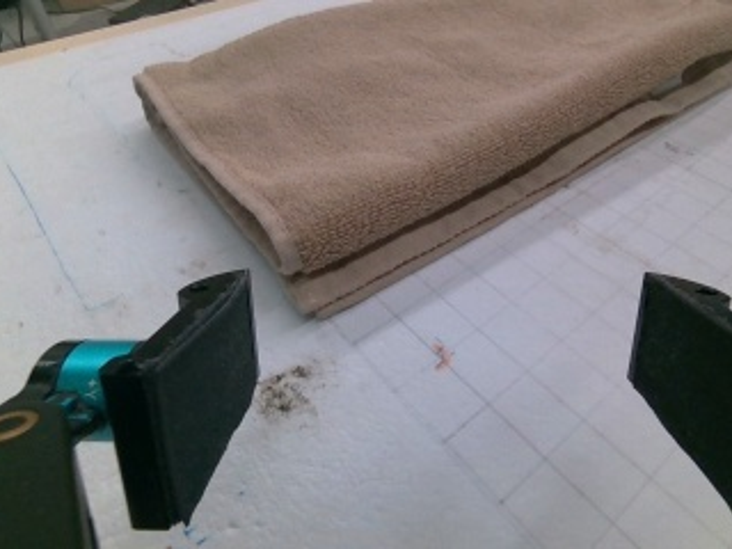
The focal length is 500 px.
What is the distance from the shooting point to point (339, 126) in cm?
23.8

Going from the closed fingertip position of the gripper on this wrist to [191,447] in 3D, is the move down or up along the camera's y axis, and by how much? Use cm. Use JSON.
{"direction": "down", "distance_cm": 1.9}

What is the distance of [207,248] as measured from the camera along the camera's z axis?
0.217m

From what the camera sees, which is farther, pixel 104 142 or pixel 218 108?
pixel 104 142

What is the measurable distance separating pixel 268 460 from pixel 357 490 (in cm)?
2.9

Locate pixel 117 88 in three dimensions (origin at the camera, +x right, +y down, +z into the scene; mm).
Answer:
(-157, -118, 323)

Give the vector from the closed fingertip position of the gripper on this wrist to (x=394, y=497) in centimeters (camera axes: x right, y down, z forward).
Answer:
(-0.8, 5.7, 3.1)

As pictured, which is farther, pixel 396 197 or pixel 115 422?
pixel 396 197

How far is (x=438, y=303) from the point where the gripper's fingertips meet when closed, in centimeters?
8.0

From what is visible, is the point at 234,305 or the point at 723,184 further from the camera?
the point at 723,184

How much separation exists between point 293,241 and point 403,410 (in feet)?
0.225

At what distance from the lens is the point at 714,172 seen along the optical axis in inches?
9.56

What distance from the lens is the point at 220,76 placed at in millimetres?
267

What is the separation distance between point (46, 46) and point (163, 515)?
1.498ft

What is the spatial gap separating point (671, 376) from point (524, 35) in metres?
0.282

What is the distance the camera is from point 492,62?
0.917 feet

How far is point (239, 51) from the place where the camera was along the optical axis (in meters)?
0.278

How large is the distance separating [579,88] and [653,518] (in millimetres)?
186

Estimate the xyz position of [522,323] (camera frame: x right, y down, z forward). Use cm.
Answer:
(5.9, 1.8, 18.3)

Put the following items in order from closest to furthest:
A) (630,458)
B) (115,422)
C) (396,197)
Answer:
(115,422) < (630,458) < (396,197)

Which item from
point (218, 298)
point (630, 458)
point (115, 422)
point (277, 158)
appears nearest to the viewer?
point (115, 422)

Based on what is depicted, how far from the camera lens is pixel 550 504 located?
14.0 centimetres

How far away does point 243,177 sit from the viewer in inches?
8.09

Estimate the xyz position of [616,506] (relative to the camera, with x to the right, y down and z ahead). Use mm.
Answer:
(72, 67, 138)

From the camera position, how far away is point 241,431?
159 mm

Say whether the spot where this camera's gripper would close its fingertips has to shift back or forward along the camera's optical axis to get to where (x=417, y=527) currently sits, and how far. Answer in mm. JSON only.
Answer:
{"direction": "forward", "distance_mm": 25}

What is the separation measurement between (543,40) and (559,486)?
26.8 centimetres
